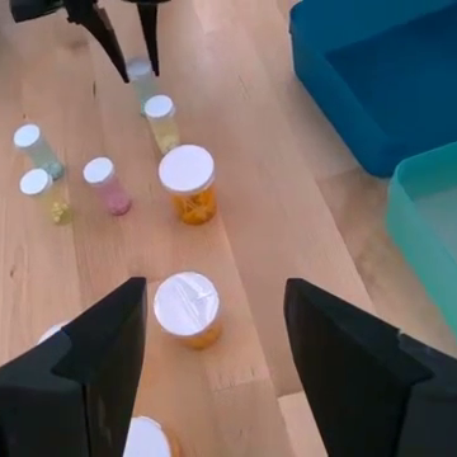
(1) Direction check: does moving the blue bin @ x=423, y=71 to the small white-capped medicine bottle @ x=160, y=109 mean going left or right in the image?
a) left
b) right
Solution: a)
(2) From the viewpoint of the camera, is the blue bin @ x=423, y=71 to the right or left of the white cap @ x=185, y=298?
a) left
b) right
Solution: b)
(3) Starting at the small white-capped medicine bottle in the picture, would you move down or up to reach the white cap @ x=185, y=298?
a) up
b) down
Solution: b)
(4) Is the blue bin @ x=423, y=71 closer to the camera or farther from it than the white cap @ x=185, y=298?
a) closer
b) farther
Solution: b)
